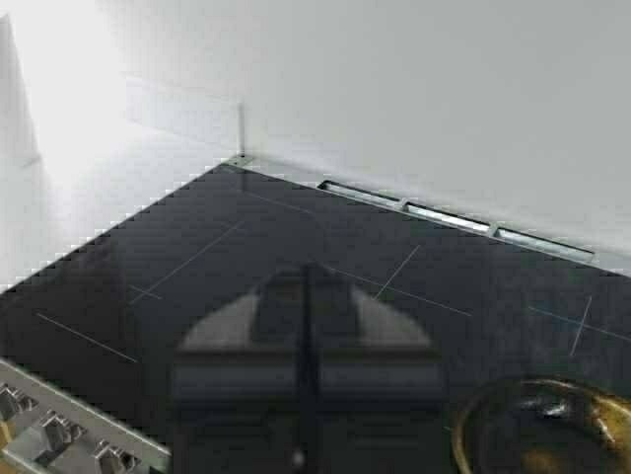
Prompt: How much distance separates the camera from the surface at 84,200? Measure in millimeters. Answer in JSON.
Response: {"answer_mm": 868}

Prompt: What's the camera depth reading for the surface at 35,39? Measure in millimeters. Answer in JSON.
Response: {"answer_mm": 1041}

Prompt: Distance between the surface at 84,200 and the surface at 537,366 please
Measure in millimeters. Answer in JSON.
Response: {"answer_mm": 594}

